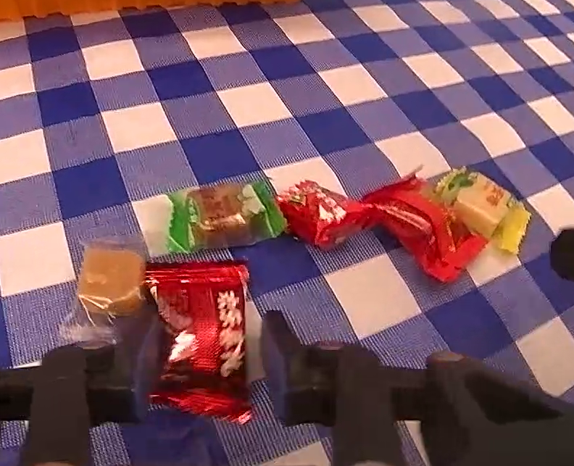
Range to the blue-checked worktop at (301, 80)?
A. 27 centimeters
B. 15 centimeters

A.

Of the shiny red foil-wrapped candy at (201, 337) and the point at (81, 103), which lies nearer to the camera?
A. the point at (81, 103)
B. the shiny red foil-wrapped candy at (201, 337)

B.

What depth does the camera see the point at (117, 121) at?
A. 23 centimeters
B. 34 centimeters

A.

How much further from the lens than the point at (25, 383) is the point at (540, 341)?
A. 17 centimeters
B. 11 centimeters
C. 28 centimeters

B.

